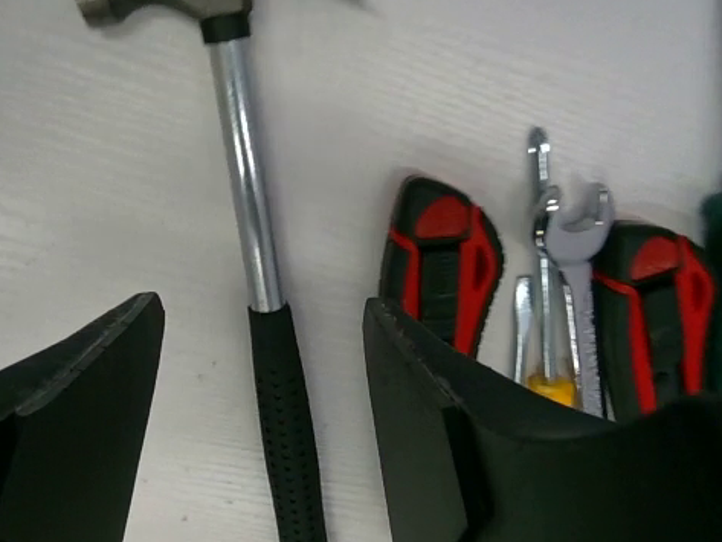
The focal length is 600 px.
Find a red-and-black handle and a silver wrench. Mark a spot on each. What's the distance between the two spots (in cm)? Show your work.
Red-and-black handle: pixel (444, 252), depth: about 19.1 cm
Silver wrench: pixel (573, 241), depth: about 20.2 cm
Offset in the image plane: about 4.7 cm
Depth offset = 20.2 - 19.1 = 1.1 cm
Distance = sqrt(offset in the image plane^2 + depth offset^2) = sqrt(4.7^2 + 1.1^2) = 4.8 cm
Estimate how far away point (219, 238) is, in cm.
20.2
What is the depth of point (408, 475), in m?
0.100
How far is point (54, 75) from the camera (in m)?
0.181
